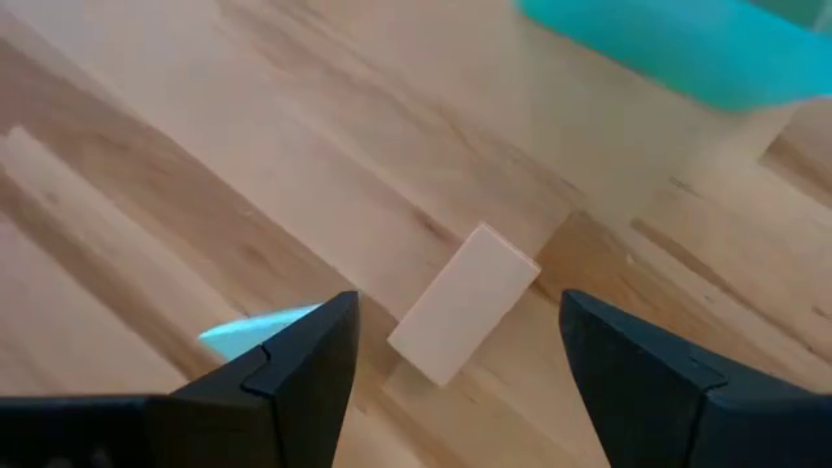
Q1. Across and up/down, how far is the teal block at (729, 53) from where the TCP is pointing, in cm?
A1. right by 8.1 centimeters, then up by 6.3 centimeters

